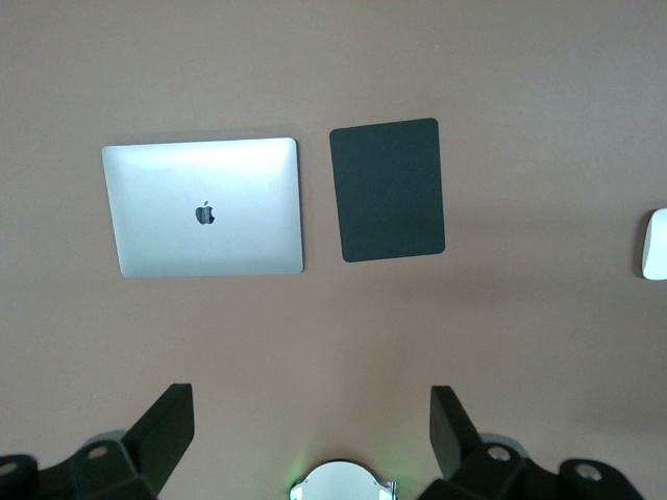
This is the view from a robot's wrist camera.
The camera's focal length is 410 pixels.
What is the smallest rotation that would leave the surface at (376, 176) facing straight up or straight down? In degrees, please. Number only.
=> 0
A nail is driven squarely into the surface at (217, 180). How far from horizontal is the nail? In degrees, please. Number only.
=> 89
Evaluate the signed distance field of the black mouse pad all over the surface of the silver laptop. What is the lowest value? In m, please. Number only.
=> 0.05
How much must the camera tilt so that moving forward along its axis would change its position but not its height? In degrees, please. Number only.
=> 78
